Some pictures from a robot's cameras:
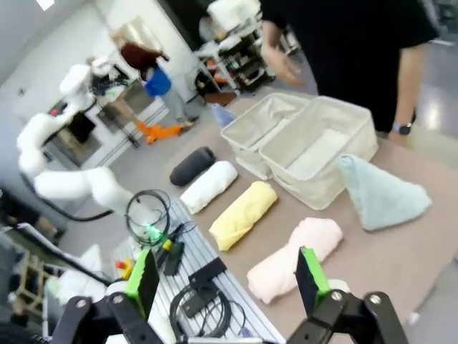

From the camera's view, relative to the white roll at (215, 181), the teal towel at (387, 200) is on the right.
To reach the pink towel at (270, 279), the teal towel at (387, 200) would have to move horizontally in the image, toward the left.
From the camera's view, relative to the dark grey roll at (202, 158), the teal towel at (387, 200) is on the right.
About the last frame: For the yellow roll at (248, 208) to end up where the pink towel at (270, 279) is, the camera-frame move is 37 mm to the right, 136 mm down and 186 mm back.
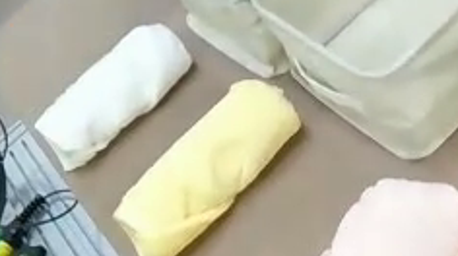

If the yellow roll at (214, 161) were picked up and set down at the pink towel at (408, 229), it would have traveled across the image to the right.
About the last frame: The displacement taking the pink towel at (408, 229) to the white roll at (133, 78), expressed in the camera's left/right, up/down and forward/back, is 241 mm to the left, 128 mm up and 329 mm forward.
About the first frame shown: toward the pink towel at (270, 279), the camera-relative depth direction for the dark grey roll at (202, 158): closer
